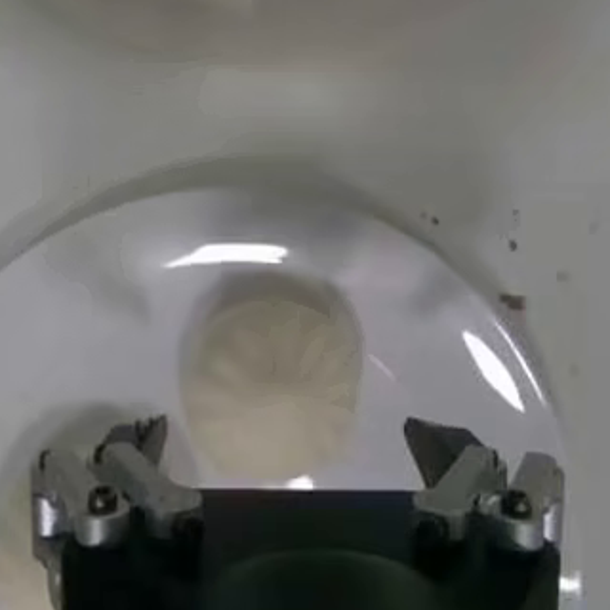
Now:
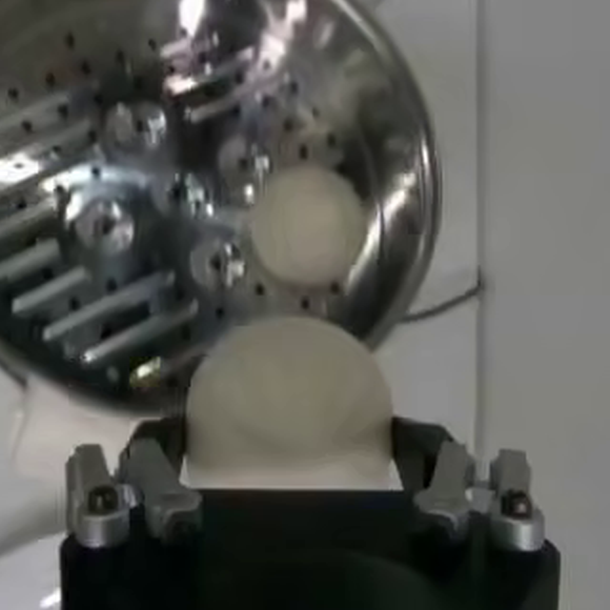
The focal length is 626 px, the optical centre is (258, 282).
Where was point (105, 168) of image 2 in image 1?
out of view
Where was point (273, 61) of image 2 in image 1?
out of view
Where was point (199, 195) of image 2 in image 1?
out of view
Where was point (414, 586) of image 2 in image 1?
on the gripper
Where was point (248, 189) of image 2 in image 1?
out of view
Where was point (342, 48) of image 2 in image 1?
out of view
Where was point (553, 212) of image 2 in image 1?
out of view
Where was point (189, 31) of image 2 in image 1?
out of view
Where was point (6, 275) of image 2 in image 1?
out of view
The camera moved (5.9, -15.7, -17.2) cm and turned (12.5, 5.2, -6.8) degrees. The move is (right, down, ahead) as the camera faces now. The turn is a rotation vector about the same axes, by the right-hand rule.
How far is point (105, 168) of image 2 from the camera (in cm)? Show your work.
In image 1: out of view, so can't triangulate
Depth by eye ~ 39.9 cm
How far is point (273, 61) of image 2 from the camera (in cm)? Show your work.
In image 1: out of view, so can't triangulate
Depth by eye ~ 44.4 cm
